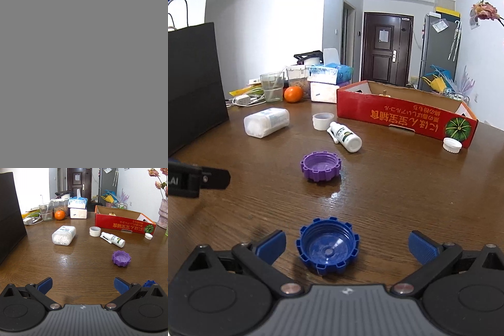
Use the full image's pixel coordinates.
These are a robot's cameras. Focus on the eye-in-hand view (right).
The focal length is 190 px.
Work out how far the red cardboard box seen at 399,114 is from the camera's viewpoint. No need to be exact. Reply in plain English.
Around 383 mm.
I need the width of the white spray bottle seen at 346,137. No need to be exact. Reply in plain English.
About 29 mm, judging by the image.
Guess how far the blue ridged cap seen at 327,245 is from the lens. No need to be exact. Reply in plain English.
Estimated at 163 mm.
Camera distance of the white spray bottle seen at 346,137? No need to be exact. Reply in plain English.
The camera is 302 mm from the white spray bottle seen at 346,137.
